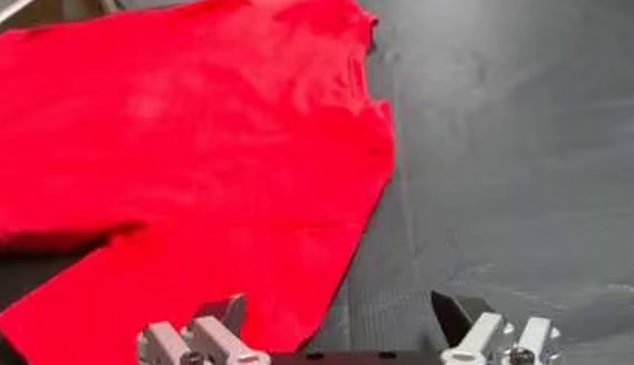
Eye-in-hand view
Need to know the nearer one: the red cloth located at (x=133, y=126) or the surface at (x=581, y=187). -> surface at (x=581, y=187)
How far from the camera would you say the surface at (x=257, y=125) is? Measure in meters. Round it. -> 0.39
So how far away from us is the surface at (x=520, y=225) in this picture? Measure in meters. Round it. -> 0.30
I need the actual distance from the surface at (x=172, y=213) to the red cloth located at (x=133, y=126), not the on-screen one. Measure in meters. Round it. -> 0.13
